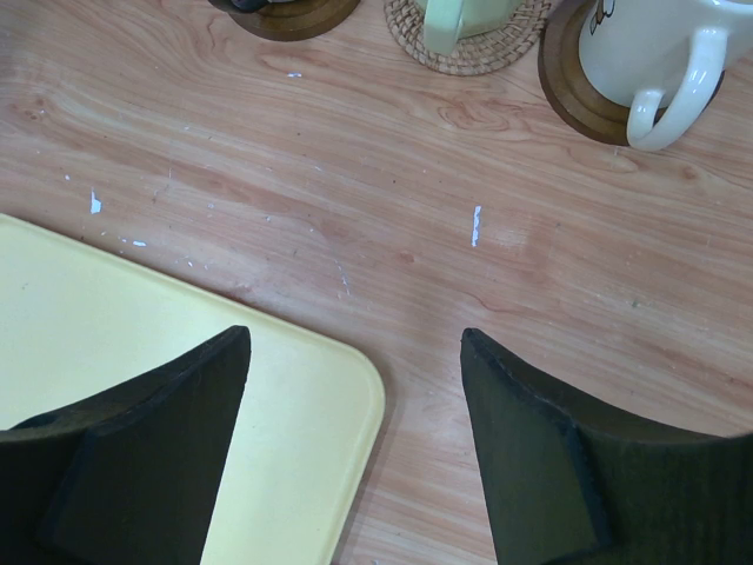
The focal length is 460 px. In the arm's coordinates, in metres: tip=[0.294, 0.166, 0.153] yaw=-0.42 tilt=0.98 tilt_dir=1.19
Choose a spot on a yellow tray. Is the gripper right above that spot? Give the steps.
Yellow tray: pixel (90, 318)
Going straight down, the gripper lands at: (374, 335)
Error right in the picture ≈ -0.186 m
Error up in the picture ≈ 0.009 m
Picture right, in the arm's axes = (cos(yaw), sin(yaw)) = (cos(-0.42), sin(-0.42)) = (0.913, -0.408)
Picture up, in the arm's axes = (-sin(yaw), cos(yaw)) = (0.408, 0.913)
Move = error right × picture right + error up × picture up = -0.186 × (0.913, -0.408) + 0.009 × (0.408, 0.913) = (-0.166, 0.084) m
New position = tip + move = (0.294, 0.166) + (-0.166, 0.084) = (0.128, 0.250) m
Length of the move = √((-0.166)² + 0.084²) = 0.186 m
Lined up (within 0.02 m)? 0.186 ≥ 0.02, so no
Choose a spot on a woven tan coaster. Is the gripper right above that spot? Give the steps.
Woven tan coaster: pixel (487, 52)
Going straight down, the gripper lands at: (374, 335)
Error right in the picture ≈ 0.073 m
Error up in the picture ≈ 0.180 m
Picture right, in the arm's axes = (cos(yaw), sin(yaw)) = (cos(-0.42), sin(-0.42)) = (0.913, -0.408)
Picture up, in the arm's axes = (-sin(yaw), cos(yaw)) = (0.408, 0.913)
Move = error right × picture right + error up × picture up = 0.073 × (0.913, -0.408) + 0.180 × (0.408, 0.913) = (0.140, 0.135) m
New position = tip + move = (0.294, 0.166) + (0.140, 0.135) = (0.434, 0.301) m
Length of the move = √(0.140² + 0.135²) = 0.194 m
Lined up (within 0.02 m)? 0.194 ≥ 0.02, so no
